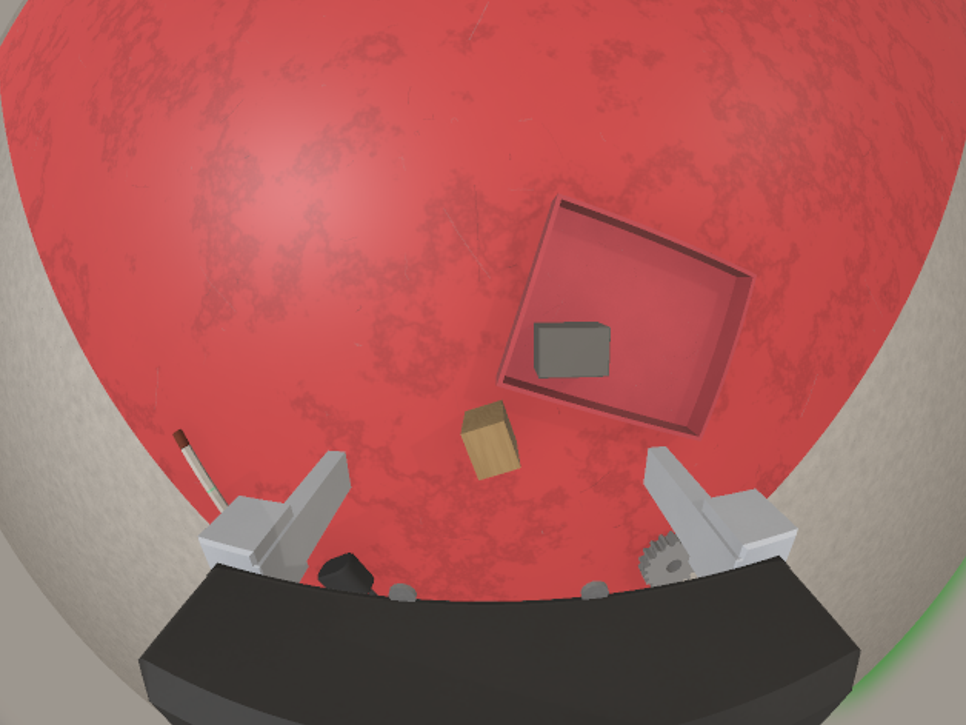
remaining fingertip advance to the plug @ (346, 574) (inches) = 3
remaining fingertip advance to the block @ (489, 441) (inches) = 3
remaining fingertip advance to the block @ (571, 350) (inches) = 3
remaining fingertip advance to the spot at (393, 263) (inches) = 5
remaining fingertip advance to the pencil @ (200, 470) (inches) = 4
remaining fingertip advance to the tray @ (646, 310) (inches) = 4
